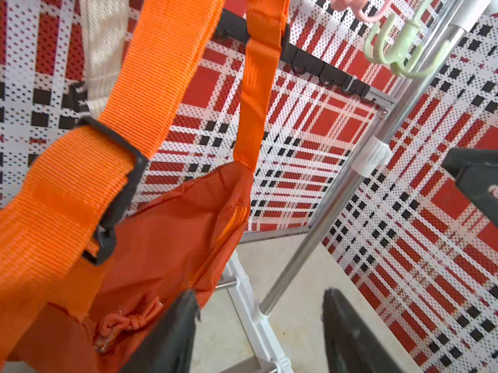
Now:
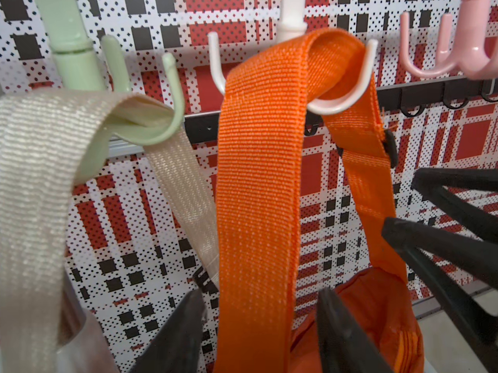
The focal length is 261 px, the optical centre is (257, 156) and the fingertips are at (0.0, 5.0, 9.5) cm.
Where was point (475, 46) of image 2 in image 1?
out of view
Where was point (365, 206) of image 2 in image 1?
[248, 95]
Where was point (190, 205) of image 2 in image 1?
out of view
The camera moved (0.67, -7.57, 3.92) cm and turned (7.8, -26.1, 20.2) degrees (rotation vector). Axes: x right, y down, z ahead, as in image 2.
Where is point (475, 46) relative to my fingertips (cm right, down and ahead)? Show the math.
Match in image 1: out of view, so can't triangulate
Depth by eye ≈ 13.2 cm
Right of the camera ≈ 11.1 cm
Down from the camera ≈ -5.3 cm
From the fingertips = (right, down, depth) − fingertips = (11.1, -5.3, 13.2) − (0.0, 5.0, 9.5) = (11.1, -10.3, 3.7) cm
Between the fingers? no
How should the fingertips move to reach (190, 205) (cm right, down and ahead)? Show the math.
Match in image 1: out of view, so can't triangulate
Depth by eye ≈ 16.0 cm
Right of the camera ≈ -4.1 cm
Down from the camera ≈ 2.8 cm
From the fingertips = (right, down, depth) − fingertips = (-4.1, 2.8, 16.0) − (0.0, 5.0, 9.5) = (-4.1, -2.2, 6.5) cm
Between the fingers? no
